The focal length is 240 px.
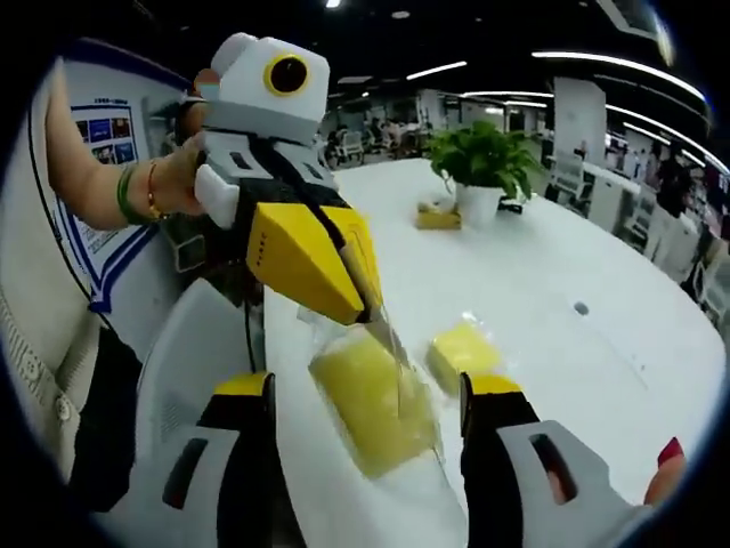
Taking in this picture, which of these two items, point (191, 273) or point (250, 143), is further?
point (191, 273)

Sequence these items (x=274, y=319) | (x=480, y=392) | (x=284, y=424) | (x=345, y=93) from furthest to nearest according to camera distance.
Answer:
(x=345, y=93) → (x=274, y=319) → (x=284, y=424) → (x=480, y=392)

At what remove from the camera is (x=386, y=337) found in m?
0.075

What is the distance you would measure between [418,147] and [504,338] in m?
5.602

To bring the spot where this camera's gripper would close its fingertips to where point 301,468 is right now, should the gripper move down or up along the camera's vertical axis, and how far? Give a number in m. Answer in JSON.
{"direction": "down", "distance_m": 0.195}

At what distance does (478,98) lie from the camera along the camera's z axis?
3.878 m

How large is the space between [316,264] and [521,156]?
72.2cm

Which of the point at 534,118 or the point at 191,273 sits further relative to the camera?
the point at 534,118

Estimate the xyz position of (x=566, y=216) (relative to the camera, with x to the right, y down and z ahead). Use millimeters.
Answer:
(817, -219, 721)

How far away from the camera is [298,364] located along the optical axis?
0.364 meters

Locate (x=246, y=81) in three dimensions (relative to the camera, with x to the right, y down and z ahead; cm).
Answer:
(-6.8, -10.7, 9.3)

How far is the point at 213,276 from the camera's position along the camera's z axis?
1678 millimetres

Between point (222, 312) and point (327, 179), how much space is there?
1.153 feet

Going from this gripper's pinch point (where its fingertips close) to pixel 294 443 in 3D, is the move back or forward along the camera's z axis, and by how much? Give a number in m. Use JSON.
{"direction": "forward", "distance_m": 0.122}

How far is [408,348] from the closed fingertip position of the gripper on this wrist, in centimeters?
25.8

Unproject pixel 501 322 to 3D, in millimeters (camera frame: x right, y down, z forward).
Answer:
(242, 95, 380)

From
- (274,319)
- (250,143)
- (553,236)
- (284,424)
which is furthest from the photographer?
(553,236)

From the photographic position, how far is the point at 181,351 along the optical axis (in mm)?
255

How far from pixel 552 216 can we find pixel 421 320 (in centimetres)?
76.1

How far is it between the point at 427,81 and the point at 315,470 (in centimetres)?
606.0

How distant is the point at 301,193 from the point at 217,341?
0.347 m

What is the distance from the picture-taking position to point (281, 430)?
0.869 ft

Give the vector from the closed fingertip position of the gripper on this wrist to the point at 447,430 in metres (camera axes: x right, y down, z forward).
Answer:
(0.092, 0.151, 0.118)

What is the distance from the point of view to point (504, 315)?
0.390m

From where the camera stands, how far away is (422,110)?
4535mm

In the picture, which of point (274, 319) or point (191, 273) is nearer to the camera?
point (274, 319)

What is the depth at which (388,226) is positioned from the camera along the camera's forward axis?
2.464ft
